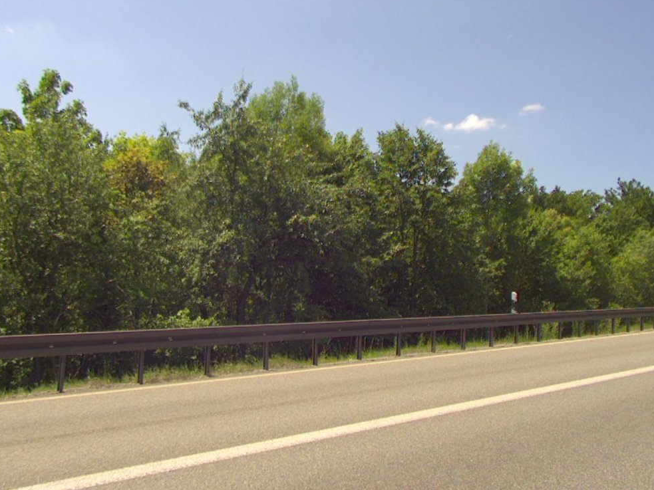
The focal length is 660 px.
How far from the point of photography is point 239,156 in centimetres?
2008

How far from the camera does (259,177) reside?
19.5 meters

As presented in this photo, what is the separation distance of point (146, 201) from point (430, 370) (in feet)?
46.2

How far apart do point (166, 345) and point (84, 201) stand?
8.31 metres

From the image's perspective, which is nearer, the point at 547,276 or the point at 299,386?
the point at 299,386

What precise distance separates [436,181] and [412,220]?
2681 millimetres

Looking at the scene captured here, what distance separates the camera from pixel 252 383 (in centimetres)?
974

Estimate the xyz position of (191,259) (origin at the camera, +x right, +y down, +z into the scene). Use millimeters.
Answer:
(-4033, 421, 19294)

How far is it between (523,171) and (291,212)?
16.4 metres

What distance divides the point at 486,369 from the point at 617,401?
125 inches

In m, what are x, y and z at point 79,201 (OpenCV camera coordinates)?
(-6.61, -1.14, 17.16)

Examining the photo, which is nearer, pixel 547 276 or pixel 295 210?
pixel 295 210

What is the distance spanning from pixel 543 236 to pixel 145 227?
67.4 ft

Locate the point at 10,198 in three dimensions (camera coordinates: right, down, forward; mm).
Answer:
(-7580, -1084, 15283)

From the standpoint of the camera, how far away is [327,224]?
18835mm

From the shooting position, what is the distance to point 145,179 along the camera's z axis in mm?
23776

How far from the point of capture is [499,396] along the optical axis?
9108 millimetres

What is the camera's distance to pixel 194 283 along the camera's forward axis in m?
22.4

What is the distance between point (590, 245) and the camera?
117 feet

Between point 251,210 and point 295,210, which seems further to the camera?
point 251,210

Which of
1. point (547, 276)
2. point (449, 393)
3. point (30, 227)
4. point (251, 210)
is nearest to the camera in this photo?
point (449, 393)

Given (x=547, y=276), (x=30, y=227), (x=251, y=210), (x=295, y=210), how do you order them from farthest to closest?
(x=547, y=276) > (x=251, y=210) > (x=295, y=210) > (x=30, y=227)

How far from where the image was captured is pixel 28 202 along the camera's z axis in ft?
52.3
